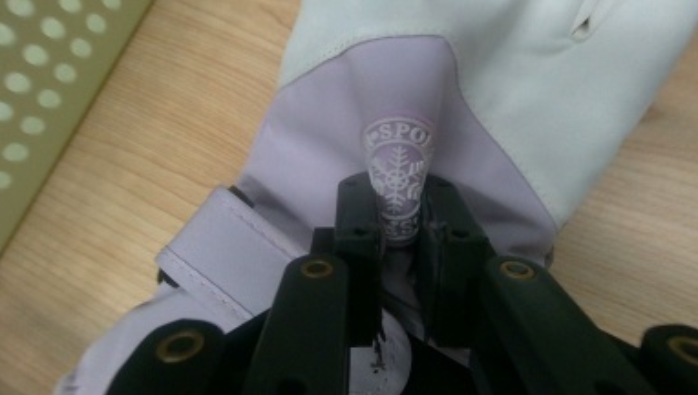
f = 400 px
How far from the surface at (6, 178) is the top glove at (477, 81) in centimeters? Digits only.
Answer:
21.9
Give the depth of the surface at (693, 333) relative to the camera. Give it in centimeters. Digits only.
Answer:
5.3
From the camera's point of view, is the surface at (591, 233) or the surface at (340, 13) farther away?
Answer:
surface at (591, 233)
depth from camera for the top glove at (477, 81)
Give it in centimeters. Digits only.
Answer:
8.8
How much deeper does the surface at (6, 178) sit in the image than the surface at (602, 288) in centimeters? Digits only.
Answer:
4.9
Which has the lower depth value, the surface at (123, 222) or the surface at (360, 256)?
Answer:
surface at (360, 256)
